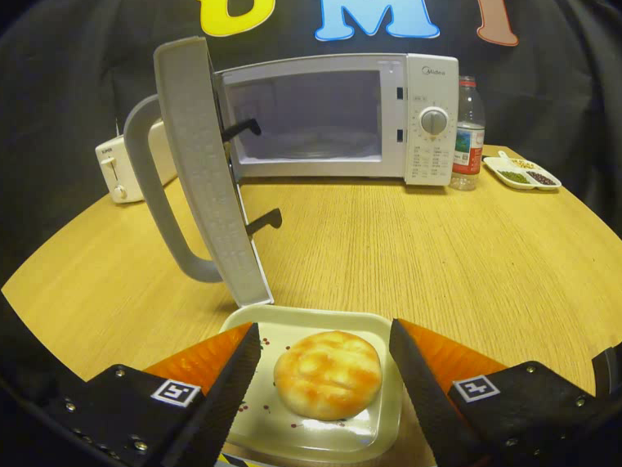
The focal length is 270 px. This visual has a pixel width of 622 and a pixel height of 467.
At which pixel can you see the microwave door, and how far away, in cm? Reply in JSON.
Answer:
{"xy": [208, 177], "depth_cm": 14.2}

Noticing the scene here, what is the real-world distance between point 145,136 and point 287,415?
22.9 centimetres

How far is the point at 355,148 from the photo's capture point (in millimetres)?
491

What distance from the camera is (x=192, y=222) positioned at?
399mm

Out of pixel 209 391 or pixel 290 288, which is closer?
pixel 209 391

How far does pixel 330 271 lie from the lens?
0.28m

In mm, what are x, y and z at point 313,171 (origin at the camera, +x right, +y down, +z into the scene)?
(4, -124, 454)

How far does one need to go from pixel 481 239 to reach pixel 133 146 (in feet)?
1.19

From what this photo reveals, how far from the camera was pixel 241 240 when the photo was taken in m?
0.18

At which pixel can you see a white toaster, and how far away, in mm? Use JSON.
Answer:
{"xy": [117, 167], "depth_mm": 435}

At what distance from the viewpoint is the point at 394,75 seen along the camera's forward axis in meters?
0.31

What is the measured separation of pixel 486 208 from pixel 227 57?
0.84 metres

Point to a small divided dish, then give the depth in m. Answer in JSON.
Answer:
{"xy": [521, 174], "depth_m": 0.412}

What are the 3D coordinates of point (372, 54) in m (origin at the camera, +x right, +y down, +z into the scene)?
(0.084, -0.291, 0.292)

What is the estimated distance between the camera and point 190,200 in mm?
148

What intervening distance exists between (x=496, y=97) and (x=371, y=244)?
2.139 ft

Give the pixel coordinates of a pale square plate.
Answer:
[358, 437]

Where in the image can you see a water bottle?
(468, 136)

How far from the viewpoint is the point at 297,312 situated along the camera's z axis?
8.25 inches

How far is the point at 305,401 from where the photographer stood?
13.0cm

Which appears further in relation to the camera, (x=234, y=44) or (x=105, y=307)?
(x=234, y=44)

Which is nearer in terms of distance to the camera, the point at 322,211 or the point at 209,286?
the point at 209,286

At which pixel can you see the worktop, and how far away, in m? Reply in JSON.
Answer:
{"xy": [447, 261], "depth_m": 0.264}
